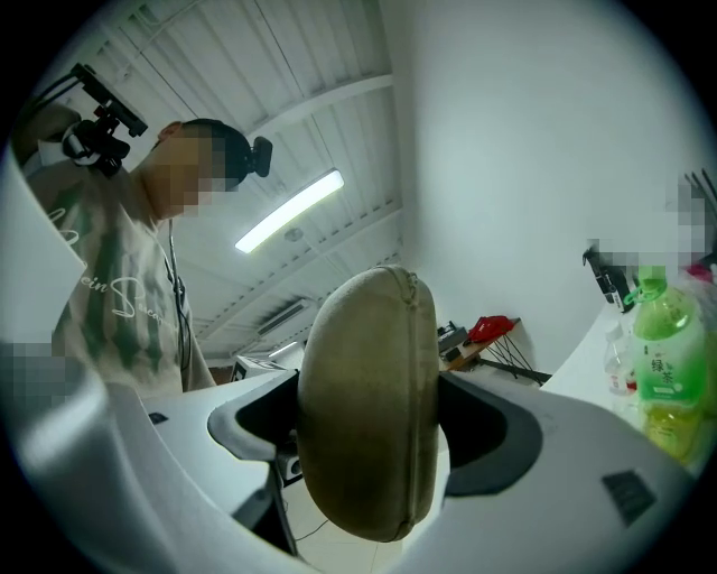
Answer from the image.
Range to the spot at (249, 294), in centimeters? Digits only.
265.7
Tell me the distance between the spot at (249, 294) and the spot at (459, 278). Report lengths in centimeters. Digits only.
331.8
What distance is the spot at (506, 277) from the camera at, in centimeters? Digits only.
117.5
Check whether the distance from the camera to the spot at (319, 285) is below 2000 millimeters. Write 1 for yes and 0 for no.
0
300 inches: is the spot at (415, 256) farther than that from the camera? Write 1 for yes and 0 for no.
0
